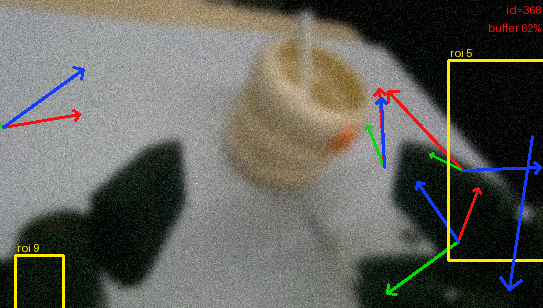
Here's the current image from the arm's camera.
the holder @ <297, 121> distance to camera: 0.189 meters
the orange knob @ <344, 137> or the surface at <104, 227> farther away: the orange knob @ <344, 137>
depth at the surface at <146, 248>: 0.073 meters
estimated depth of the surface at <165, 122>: 0.250 meters
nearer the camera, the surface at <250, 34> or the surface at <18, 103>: the surface at <18, 103>
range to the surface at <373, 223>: 0.283 meters
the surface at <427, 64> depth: 0.864 meters
